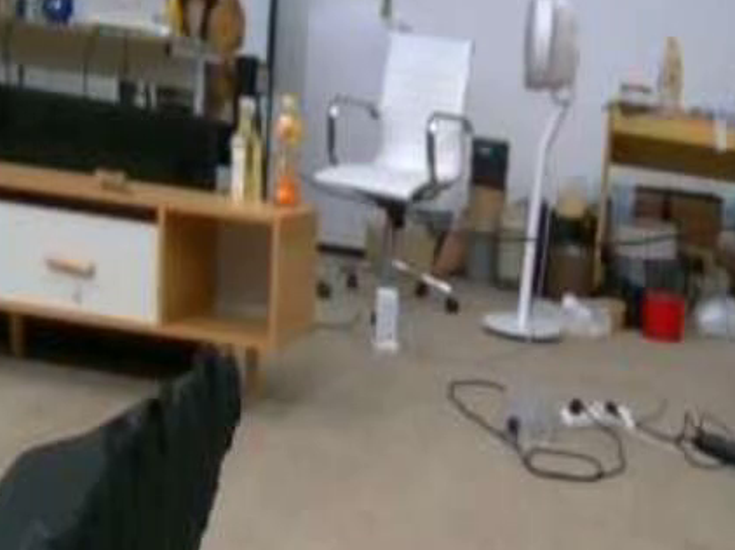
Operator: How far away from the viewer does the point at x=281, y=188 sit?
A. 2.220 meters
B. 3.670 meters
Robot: A
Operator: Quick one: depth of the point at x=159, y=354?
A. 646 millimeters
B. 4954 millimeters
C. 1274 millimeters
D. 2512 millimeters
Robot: D
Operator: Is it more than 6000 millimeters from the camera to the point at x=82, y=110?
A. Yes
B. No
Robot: B
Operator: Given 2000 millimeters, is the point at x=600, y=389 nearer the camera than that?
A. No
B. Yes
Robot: A
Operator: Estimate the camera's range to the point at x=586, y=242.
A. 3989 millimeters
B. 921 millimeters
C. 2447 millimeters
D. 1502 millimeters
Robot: A
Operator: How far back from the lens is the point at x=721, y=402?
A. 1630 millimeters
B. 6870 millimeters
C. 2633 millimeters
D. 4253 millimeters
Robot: C
